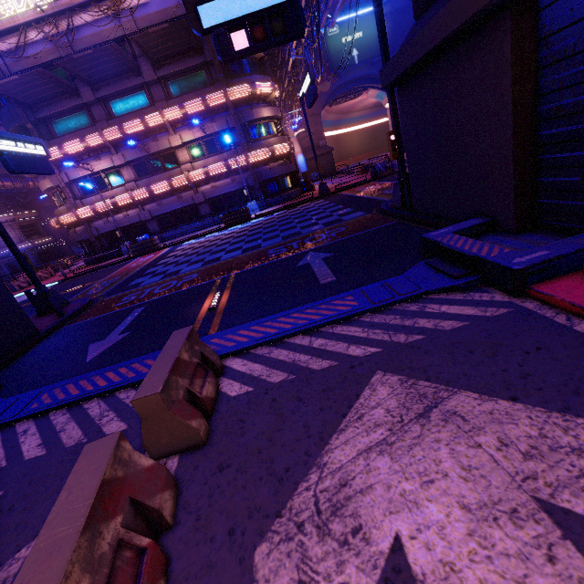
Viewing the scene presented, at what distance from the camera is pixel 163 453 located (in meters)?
3.18

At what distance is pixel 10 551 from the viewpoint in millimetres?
2723

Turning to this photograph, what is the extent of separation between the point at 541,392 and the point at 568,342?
2.76 ft

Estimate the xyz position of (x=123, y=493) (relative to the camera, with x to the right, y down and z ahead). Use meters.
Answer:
(-1.30, 1.55, 2.25)

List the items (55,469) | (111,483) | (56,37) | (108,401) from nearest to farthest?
(111,483)
(55,469)
(108,401)
(56,37)

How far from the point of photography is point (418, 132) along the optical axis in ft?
24.2

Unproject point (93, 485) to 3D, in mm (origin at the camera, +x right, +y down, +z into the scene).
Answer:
(-1397, 1364, 2055)

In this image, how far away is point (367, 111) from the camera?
246 ft

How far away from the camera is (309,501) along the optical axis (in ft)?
7.66

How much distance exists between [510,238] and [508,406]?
385 centimetres

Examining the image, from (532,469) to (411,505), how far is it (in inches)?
35.4

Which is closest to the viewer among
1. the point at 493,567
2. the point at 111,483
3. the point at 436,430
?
the point at 493,567

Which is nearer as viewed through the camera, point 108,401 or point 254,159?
point 108,401

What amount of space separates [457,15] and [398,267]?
4.21m

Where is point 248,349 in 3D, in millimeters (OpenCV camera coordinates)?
(-709, 947, 4773)

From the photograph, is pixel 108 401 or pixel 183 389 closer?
pixel 183 389

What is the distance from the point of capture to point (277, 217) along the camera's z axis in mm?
19625

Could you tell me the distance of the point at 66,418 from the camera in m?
4.55

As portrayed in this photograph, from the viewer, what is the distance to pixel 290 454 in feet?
9.10

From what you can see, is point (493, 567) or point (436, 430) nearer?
point (493, 567)

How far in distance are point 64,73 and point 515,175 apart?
1232 inches

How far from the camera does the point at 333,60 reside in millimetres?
40625

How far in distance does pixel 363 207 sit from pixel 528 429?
12.3m
